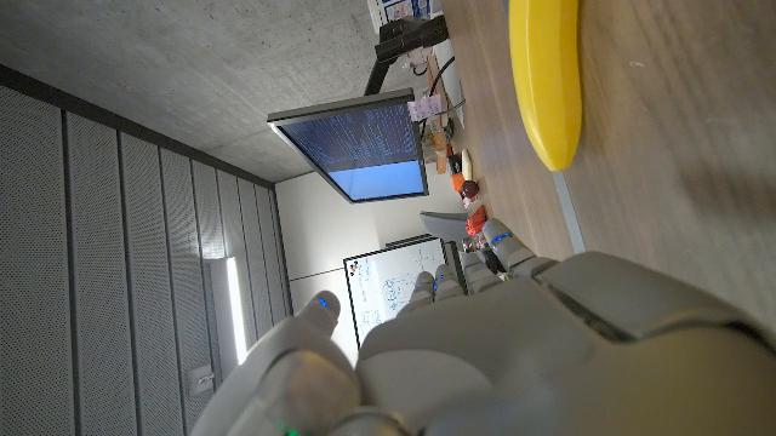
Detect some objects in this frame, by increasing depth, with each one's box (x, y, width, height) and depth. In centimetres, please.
1. yellow banana: [508, 0, 74, 171]; 15.5 cm
2. black monitor arm: [365, 16, 84, 80]; 60.6 cm
3. pink sticky note: [407, 94, 36, 27]; 64.7 cm
4. red object: [466, 206, 21, 30]; 78.1 cm
5. black computer monitor: [267, 88, 161, 115]; 81.0 cm
6. dark red round object: [461, 180, 18, 19]; 83.2 cm
7. white fluorescent light: [227, 258, 20, 107]; 168.3 cm
8. whiteboard: [343, 239, 103, 109]; 196.4 cm

